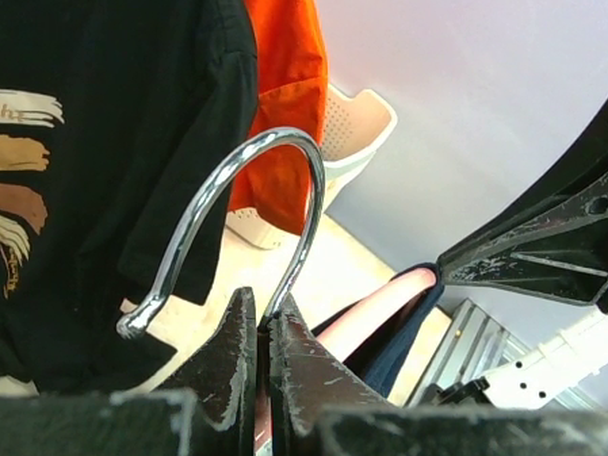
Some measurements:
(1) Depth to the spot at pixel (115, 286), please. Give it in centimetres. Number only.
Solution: 43.7
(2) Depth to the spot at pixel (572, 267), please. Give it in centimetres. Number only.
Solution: 27.5
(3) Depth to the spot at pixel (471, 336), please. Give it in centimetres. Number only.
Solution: 87.5
